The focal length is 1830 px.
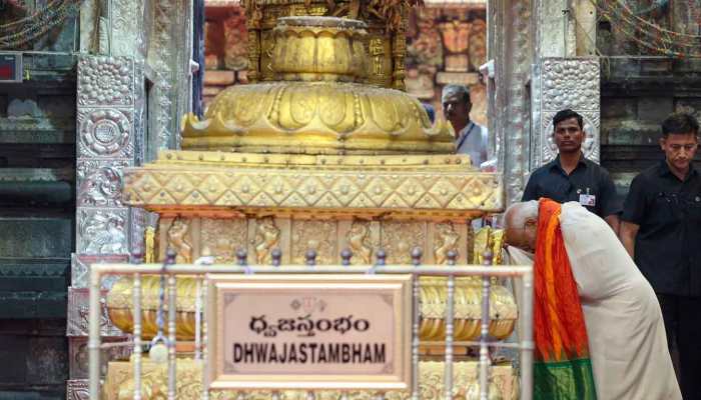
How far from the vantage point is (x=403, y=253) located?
6.23 m

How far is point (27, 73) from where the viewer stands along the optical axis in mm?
11938

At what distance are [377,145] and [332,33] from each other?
0.52 m

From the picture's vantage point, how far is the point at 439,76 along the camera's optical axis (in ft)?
77.3

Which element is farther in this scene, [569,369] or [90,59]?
[90,59]

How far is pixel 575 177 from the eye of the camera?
372 inches

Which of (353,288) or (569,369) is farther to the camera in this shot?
(569,369)

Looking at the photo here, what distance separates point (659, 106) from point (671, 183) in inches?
116

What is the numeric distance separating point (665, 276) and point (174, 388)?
13.8ft

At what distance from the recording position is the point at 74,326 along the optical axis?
11516 mm

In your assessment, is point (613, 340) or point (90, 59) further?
point (90, 59)

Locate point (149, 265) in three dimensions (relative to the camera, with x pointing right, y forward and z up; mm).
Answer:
(-605, 5516, -198)

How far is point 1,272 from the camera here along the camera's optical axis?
1174 centimetres

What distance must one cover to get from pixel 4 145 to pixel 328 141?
6134 millimetres

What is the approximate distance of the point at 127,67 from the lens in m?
11.9

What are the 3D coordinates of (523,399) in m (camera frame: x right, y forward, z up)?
(0.52, 5.47, -0.60)

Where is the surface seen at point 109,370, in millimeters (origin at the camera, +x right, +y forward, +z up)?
(-814, 6188, -577)

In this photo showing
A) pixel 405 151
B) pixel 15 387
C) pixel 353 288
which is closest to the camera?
pixel 353 288

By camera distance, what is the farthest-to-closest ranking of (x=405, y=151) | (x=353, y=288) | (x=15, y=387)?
(x=15, y=387), (x=405, y=151), (x=353, y=288)

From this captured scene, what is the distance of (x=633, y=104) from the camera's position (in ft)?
40.3

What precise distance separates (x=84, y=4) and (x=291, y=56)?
5612 millimetres

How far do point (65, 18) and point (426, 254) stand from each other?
6.31m

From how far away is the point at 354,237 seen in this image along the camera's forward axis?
6195 millimetres
